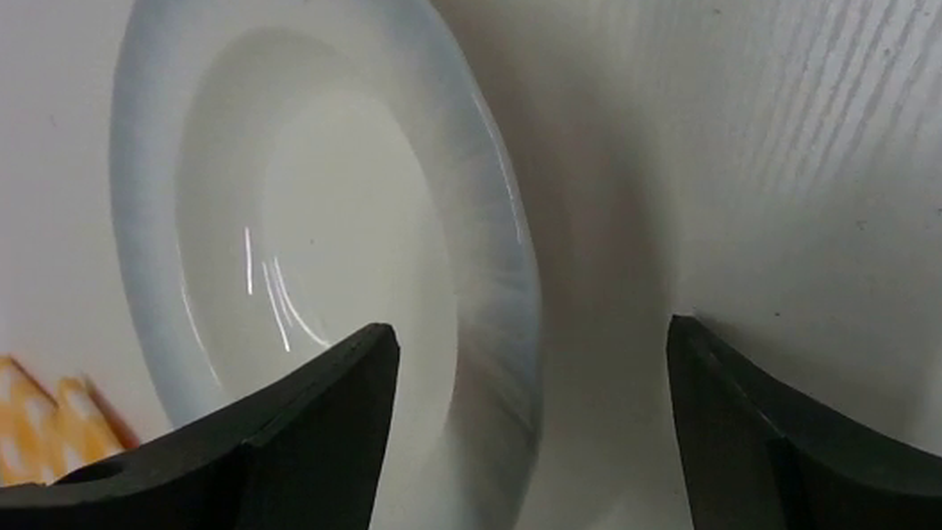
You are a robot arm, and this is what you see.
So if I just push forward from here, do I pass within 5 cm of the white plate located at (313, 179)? No
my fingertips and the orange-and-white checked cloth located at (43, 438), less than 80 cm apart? Yes
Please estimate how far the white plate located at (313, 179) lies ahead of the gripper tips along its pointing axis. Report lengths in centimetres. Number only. 6.8
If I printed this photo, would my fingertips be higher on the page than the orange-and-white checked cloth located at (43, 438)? Yes
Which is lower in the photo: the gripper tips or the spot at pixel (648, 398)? The spot at pixel (648, 398)
